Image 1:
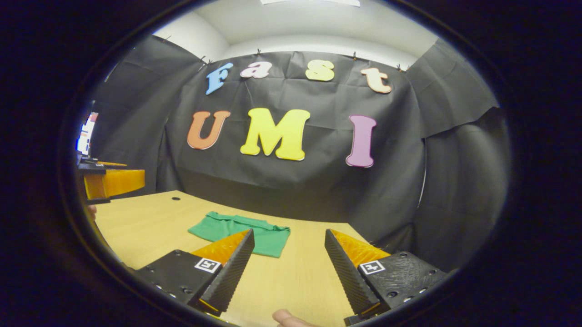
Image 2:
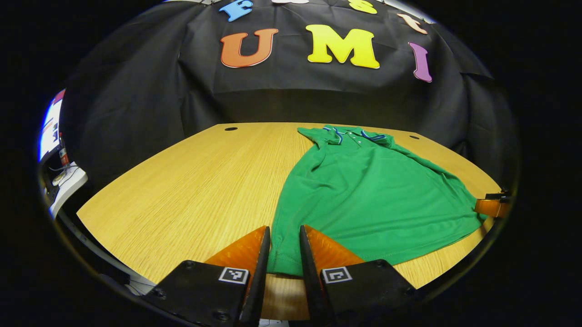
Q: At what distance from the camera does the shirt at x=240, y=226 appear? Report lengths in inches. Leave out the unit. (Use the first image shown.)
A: 20.8
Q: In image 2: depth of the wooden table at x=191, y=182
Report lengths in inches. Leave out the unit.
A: 8.8
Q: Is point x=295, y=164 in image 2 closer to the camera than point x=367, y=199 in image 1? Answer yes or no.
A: yes
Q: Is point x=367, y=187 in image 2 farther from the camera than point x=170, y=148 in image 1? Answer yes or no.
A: no
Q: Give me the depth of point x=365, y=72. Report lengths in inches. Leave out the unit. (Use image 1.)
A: 28.2
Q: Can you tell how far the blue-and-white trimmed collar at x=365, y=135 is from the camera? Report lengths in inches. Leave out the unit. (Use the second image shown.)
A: 16.9
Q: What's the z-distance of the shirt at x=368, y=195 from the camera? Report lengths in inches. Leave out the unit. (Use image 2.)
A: 7.7
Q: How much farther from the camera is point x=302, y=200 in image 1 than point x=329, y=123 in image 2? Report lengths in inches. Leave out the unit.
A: 4.2
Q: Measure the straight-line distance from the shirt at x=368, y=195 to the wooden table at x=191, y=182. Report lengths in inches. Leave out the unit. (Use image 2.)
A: 12.0
